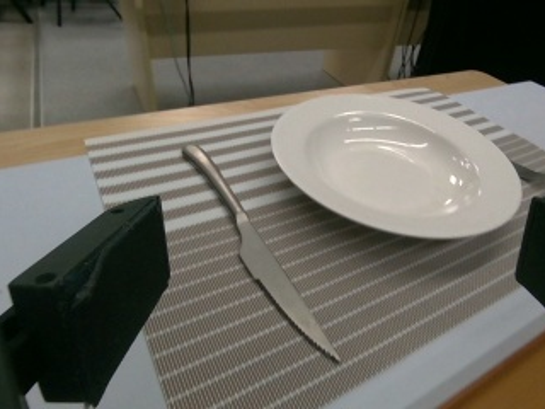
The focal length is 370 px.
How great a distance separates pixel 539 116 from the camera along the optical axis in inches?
18.76

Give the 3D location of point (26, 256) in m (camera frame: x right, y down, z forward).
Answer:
(-0.157, 0.033, 0.250)

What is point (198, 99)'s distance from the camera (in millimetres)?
2050

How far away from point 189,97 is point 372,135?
5.712 feet

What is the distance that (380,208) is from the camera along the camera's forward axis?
0.296 meters

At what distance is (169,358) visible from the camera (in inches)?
7.99

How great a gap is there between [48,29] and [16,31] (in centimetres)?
18.0

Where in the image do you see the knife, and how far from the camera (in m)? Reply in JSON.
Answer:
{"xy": [258, 253], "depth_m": 0.259}

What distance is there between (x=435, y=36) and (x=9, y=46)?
2401 millimetres

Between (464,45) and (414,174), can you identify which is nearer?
(414,174)

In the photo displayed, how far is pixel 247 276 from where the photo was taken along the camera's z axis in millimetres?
247

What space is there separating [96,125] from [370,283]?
33.7cm

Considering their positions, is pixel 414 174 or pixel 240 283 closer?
pixel 240 283

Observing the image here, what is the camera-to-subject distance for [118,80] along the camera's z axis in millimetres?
2063

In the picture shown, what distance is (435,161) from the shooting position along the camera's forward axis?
1.144 feet

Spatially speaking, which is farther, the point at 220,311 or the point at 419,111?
the point at 419,111

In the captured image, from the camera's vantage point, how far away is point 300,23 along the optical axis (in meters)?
1.572

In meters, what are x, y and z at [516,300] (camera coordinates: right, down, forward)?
(0.170, 0.067, 0.242)
